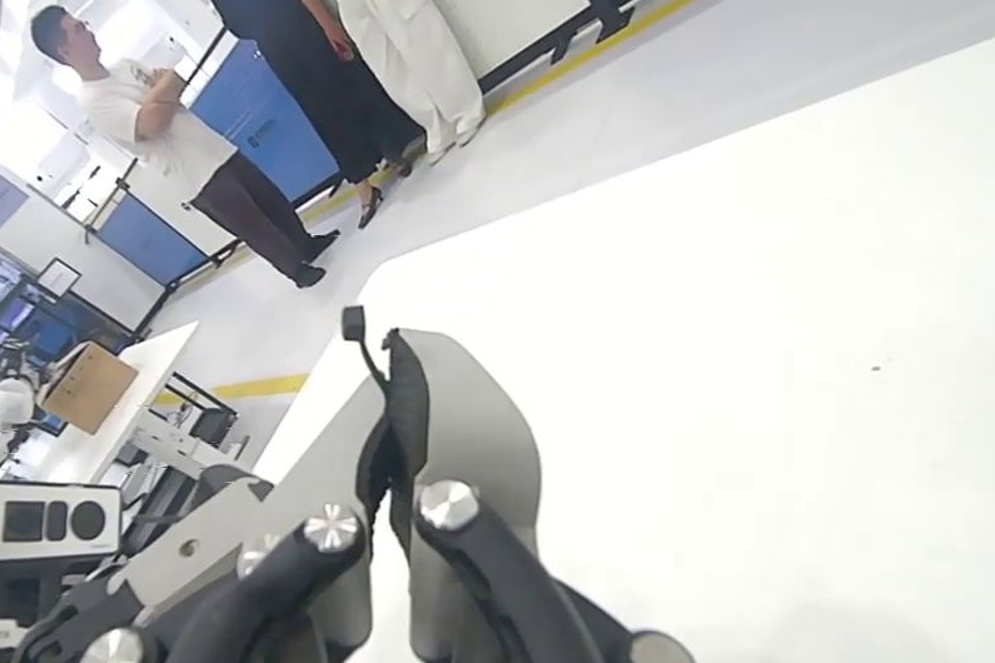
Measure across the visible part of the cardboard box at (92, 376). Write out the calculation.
True size ≈ 22.1 cm
Edge pixels: (64, 419), (109, 351)
Size in the image = sqrt((109 - 64)^2 + (419 - 351)^2) = 82 px
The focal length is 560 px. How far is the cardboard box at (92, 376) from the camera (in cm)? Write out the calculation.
Depth = focal length * true size / size in the image = 560 * 22.1 / 82 = 150.9 cm
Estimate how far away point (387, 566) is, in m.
0.400
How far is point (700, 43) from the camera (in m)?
1.778
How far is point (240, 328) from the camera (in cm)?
337.3
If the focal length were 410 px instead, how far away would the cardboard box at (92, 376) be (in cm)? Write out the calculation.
Depth = focal length * true size / size in the image = 410 * 22.1 / 82 = 110.5 cm
